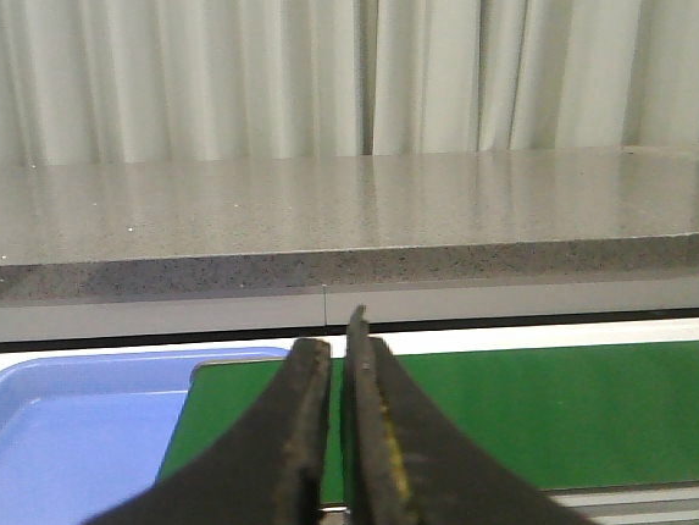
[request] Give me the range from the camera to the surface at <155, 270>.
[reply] 606 mm
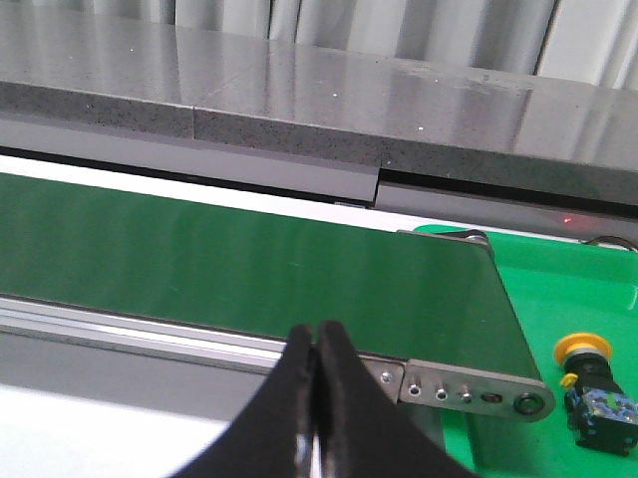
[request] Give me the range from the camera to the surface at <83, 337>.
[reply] 285 mm
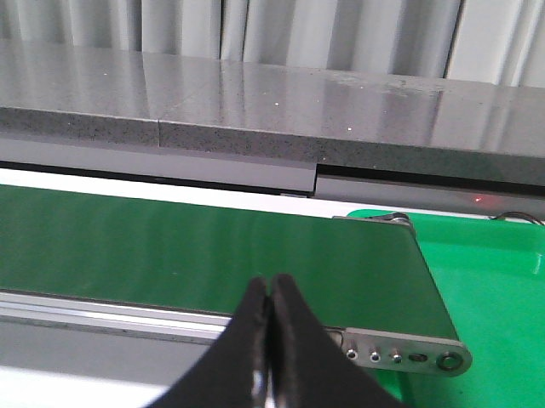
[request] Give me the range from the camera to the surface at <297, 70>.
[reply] 1054 mm
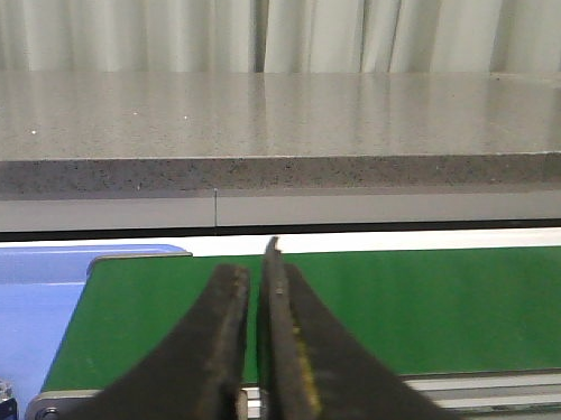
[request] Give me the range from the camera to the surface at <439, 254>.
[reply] 457 mm
